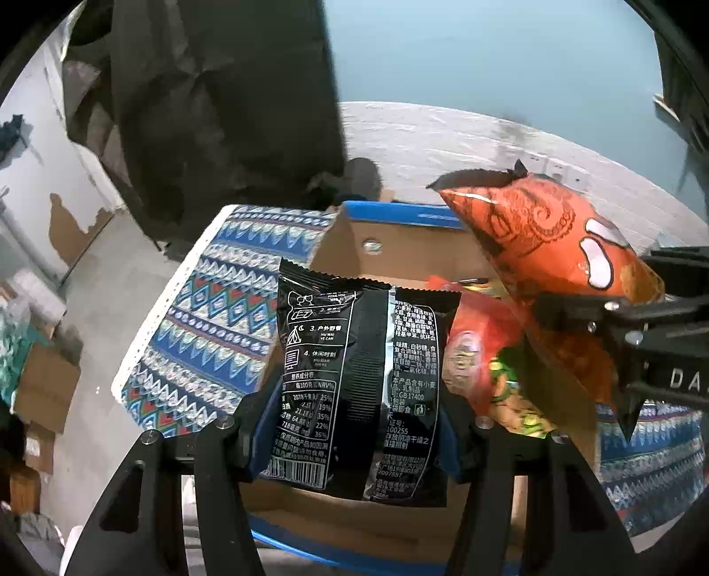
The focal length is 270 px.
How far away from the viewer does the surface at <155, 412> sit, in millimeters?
approximately 254 mm

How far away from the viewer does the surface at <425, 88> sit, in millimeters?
approximately 582 mm

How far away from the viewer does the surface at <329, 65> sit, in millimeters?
approximately 565 mm

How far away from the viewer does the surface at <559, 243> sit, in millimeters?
approximately 86 mm

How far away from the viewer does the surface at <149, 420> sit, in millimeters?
approximately 244 mm

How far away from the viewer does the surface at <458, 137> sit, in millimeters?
approximately 675 mm

